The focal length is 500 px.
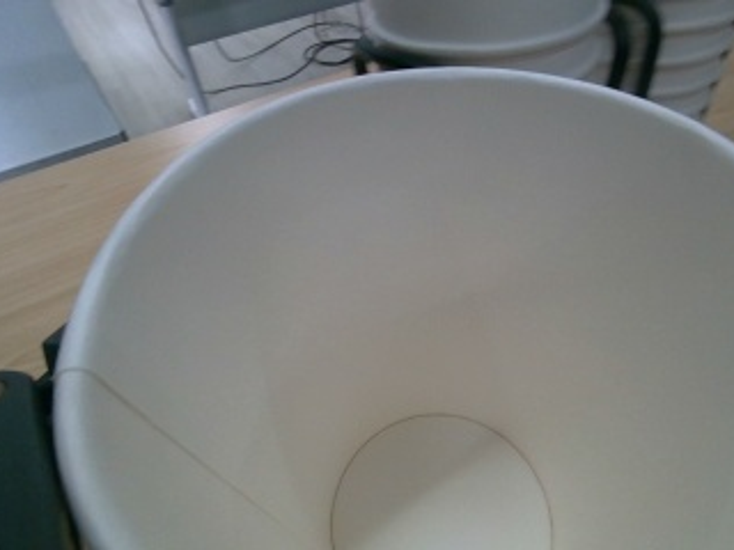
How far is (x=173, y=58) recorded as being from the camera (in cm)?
224.3

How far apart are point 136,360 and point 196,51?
8.343 ft

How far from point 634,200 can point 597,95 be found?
0.020 metres

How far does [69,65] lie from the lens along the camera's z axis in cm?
147.2

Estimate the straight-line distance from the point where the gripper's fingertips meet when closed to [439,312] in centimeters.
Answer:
1.0

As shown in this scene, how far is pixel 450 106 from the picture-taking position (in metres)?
0.093

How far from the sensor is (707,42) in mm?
211

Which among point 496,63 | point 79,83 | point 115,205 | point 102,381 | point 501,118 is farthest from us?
point 79,83

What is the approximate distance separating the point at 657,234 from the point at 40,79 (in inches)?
68.29

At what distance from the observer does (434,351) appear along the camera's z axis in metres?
0.126

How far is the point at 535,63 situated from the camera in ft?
0.520

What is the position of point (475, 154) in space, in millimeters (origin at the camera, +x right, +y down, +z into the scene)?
(21, -24, 97)

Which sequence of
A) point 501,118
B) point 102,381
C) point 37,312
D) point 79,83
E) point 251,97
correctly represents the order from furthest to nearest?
1. point 251,97
2. point 79,83
3. point 37,312
4. point 501,118
5. point 102,381

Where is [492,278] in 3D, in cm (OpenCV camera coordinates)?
(2.8, 0.1, 10.9)

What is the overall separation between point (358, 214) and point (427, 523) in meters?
0.080

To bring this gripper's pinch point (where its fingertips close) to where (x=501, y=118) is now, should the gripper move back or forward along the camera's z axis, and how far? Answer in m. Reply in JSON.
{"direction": "back", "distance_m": 0.018}

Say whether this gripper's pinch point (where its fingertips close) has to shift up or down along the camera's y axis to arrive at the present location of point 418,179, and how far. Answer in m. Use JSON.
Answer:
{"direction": "up", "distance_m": 0.021}

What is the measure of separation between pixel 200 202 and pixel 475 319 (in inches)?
2.65

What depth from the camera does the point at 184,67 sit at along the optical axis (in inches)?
65.97

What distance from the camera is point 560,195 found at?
0.094 metres

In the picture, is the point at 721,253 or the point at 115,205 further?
the point at 115,205

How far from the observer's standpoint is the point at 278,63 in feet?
7.019

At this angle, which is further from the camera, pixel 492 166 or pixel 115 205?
pixel 115 205

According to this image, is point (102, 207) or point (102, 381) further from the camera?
point (102, 207)

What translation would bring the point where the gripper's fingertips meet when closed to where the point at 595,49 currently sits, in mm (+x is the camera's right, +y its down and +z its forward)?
(65, -83, 62)

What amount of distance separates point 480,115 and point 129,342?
71 mm

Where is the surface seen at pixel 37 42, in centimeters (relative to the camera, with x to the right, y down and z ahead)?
(-88.8, -63.0, 139.8)
